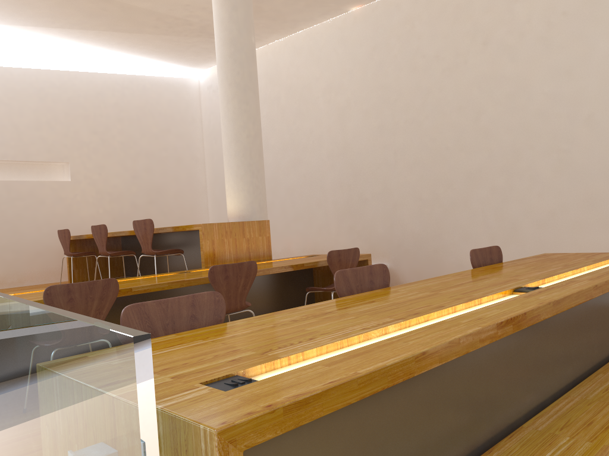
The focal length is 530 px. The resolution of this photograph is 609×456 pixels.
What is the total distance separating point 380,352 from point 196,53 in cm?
748

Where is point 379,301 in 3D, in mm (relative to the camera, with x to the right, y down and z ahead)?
(277, 272, 1955)

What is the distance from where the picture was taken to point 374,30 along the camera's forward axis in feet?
20.4

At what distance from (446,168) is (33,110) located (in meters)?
5.40

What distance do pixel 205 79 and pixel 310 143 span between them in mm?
2754

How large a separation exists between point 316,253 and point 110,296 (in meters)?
4.43

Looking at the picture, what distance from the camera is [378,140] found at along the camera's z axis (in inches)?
246

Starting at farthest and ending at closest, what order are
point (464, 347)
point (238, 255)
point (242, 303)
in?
point (238, 255), point (242, 303), point (464, 347)

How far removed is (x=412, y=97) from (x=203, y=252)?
9.82 ft

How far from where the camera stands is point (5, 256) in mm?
6725

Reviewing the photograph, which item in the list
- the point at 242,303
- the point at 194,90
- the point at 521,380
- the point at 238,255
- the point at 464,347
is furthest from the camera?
the point at 194,90

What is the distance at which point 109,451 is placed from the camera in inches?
32.1

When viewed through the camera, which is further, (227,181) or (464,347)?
(227,181)

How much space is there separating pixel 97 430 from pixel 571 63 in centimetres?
502

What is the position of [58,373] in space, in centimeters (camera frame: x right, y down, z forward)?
(-48, 28, 102)

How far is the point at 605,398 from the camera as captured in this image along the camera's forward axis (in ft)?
5.47

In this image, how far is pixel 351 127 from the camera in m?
6.55

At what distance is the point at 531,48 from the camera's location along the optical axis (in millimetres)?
4927

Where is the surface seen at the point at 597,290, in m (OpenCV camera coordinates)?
(1.12, 0.24, 2.01)

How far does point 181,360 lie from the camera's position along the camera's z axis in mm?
1252

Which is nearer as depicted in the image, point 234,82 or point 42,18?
point 234,82

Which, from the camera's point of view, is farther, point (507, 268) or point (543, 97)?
point (543, 97)

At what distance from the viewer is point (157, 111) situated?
8.32 metres
